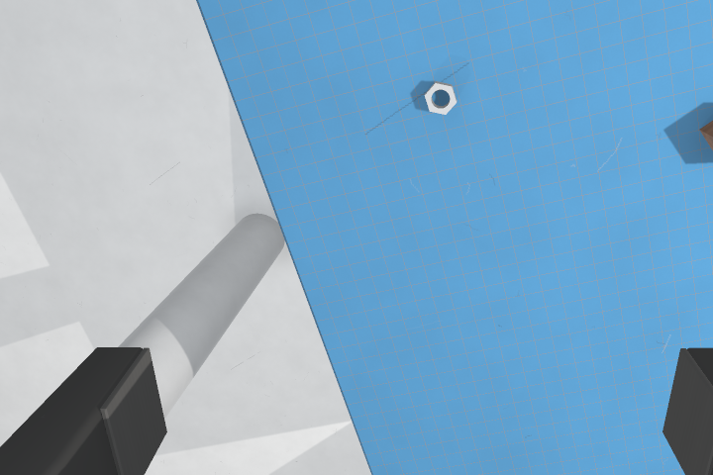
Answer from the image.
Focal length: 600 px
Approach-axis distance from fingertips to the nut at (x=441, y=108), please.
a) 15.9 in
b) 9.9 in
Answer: b
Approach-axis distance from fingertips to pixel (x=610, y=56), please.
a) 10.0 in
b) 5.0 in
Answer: a
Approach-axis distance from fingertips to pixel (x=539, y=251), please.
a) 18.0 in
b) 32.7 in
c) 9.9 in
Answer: c
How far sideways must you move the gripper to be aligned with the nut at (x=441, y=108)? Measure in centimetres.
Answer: 1.4 cm right.
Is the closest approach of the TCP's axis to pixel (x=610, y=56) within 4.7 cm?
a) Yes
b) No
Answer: b
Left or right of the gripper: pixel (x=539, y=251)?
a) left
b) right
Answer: b
